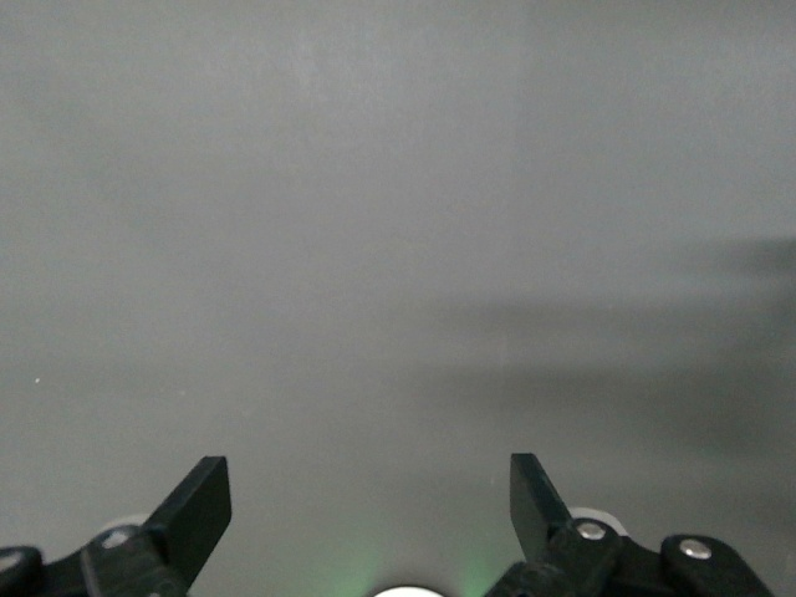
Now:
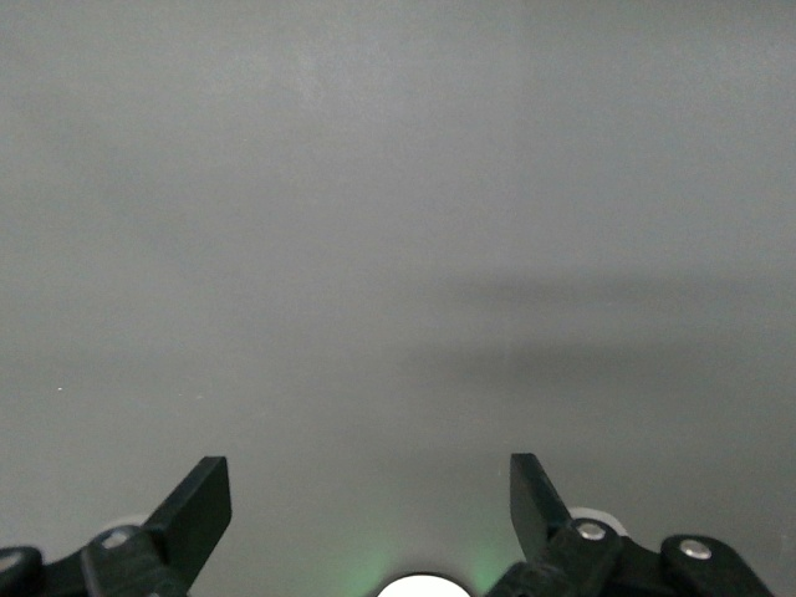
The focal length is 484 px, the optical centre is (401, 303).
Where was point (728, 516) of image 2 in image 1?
[729, 531]
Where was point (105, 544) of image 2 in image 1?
on the gripper
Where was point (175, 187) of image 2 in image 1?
[165, 172]
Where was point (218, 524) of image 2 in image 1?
on the gripper
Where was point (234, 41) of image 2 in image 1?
[231, 23]
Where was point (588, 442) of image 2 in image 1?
[586, 449]
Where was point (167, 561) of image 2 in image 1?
on the gripper
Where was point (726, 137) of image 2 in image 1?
[733, 135]
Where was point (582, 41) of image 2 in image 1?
[587, 32]
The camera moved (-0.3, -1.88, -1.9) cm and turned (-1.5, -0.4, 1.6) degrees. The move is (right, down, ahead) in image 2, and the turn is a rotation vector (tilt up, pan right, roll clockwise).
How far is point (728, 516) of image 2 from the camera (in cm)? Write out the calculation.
Same point in image 1: (729, 531)
Lens distortion: small
Corrected for the turn = (729, 531) rotated by (1.5, 0.4, -1.6) degrees = (736, 508)
Disparity in x = 736 - 728 = 8 px, too small to triangulate
Depth by eye ≈ 59.5 cm
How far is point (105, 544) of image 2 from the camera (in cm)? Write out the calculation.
Same point in image 1: it moves with the camera, so can't triangulate
Depth by eye ≈ 10.2 cm
